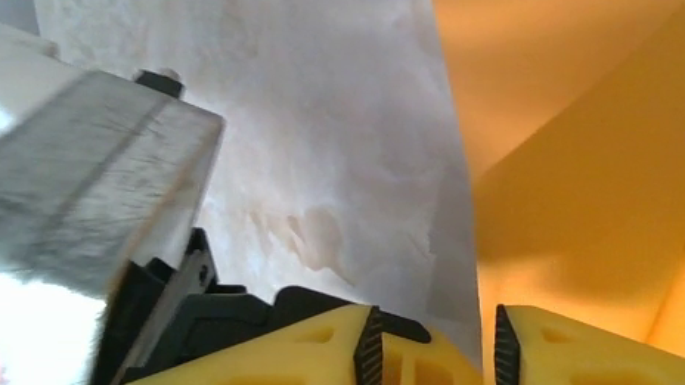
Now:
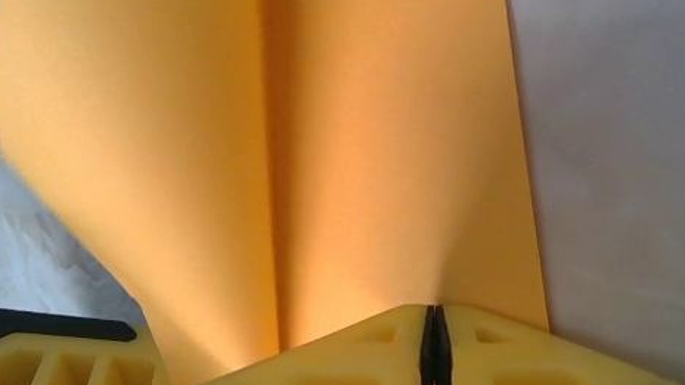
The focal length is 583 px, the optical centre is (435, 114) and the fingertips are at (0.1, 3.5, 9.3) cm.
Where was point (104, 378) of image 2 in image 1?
[413, 379]
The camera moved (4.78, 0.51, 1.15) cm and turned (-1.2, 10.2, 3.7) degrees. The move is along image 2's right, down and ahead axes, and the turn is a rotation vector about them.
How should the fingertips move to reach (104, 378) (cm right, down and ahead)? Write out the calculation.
Match in image 1: (413, 379)
Lens distortion: small
Without the rotation = (413, 379) rotated by (1.2, -10.2, -3.7) degrees = (325, 374)
Shift in x = 325 - 104 = 221 px
Pixels from centre = 325 - 435 = -110 px
Depth = (focal length · move right - pixels from centre · move ahead) / shift = (583 · 4.78 - (-110) · 1.15) / 221 = (2786.74 - (-126.5)) / 221 = 2913.24 / 221 = 13.2 cm
Right of the camera ≈ -7.6 cm
Down from the camera ≈ 6.1 cm
Offset = (right, down, depth) - fingertips = (-7.6, 6.1, 13.2) - (0.1, 3.5, 9.3) = (-7.7, 2.6, 3.9) cm
Between the fingers? no
